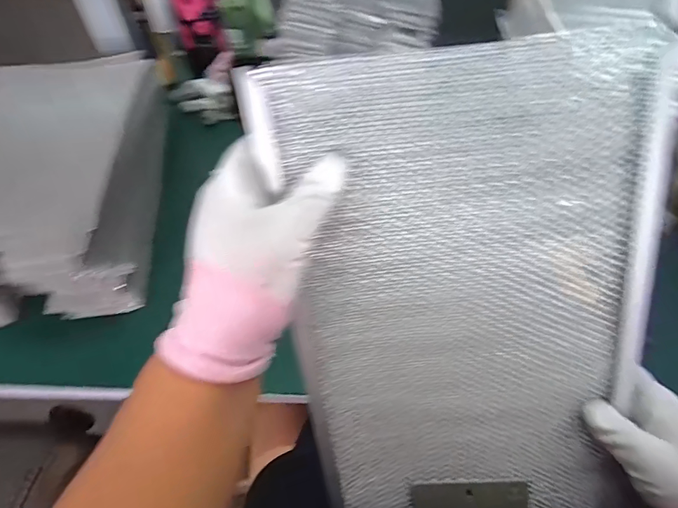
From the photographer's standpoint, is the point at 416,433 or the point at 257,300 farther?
the point at 416,433

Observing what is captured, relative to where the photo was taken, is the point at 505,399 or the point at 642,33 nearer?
the point at 642,33

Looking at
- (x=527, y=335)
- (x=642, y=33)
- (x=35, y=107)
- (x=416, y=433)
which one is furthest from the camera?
(x=35, y=107)

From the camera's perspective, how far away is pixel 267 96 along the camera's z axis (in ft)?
0.784

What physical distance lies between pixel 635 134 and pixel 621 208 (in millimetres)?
41

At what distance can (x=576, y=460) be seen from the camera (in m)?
0.296

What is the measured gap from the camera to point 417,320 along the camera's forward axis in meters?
0.281

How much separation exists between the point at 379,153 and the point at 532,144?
0.084 metres

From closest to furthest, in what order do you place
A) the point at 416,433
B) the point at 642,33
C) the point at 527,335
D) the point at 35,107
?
1. the point at 642,33
2. the point at 527,335
3. the point at 416,433
4. the point at 35,107

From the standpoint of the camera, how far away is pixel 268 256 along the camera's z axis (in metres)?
0.229

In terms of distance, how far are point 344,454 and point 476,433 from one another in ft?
0.319

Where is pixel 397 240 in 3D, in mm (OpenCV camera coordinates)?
(37, -7, 266)

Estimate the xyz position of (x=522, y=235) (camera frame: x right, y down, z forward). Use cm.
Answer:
(11.0, -1.0, 25.7)

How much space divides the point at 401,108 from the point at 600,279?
15.9 cm

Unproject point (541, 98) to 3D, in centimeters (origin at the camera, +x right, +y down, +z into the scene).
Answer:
(10.7, -8.1, 23.1)

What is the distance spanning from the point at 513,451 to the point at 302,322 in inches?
7.12

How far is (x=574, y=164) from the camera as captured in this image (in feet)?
0.791

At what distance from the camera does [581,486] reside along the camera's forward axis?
299 mm

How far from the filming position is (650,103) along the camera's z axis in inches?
9.16

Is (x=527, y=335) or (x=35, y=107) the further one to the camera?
(x=35, y=107)

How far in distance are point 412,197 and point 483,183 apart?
0.135 ft

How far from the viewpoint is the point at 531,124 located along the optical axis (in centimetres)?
23.4

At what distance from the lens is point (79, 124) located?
1.874ft
